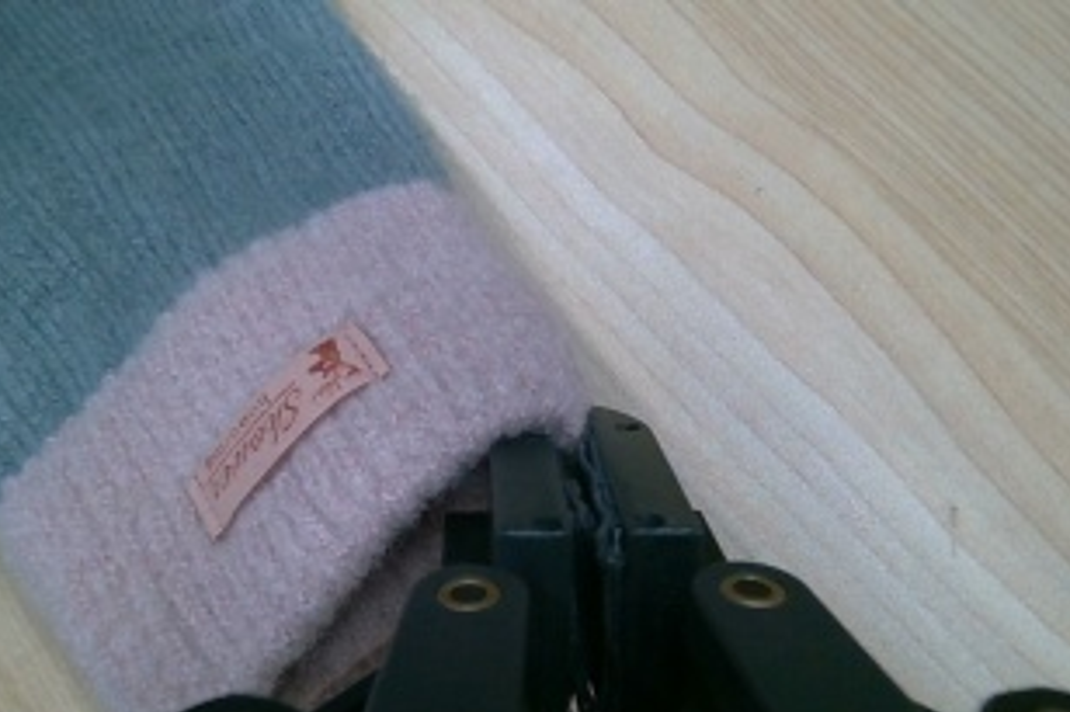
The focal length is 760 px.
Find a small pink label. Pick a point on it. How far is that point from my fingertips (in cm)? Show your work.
Where the fingertips would meet: pixel (558, 460), depth ≈ 11.2 cm
Small pink label: pixel (286, 425), depth ≈ 11.5 cm
Ahead = object depth − fingertip depth = 11.5 − 11.2 = 0.3 cm
Right of the fingertips ≈ -4.1 cm
Down from the fingertips ≈ -0.5 cm
Straight-line distance = √(ahead² + right² + down²) = √(0.3² + (-4.1)² + (-0.5)²) = 4.1 cm
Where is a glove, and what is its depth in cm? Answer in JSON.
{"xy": [144, 296], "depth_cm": 14.1}
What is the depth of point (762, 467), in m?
0.15
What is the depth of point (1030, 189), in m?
0.16
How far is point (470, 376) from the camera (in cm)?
10.6
